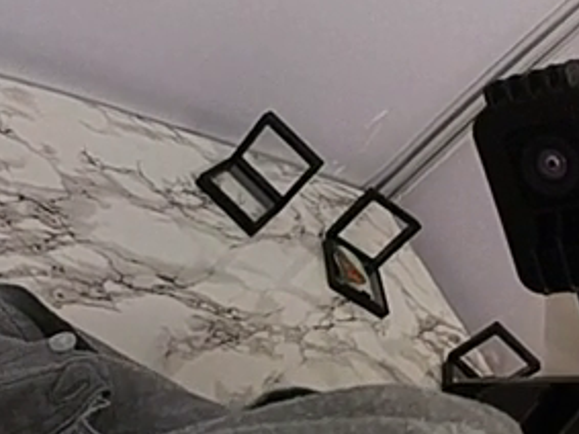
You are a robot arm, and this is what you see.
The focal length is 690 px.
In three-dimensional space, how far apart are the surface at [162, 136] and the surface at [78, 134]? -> Roughly 10.4 cm in a straight line.
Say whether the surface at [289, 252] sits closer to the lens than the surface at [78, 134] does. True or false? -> False.
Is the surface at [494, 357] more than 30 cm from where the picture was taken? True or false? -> True.
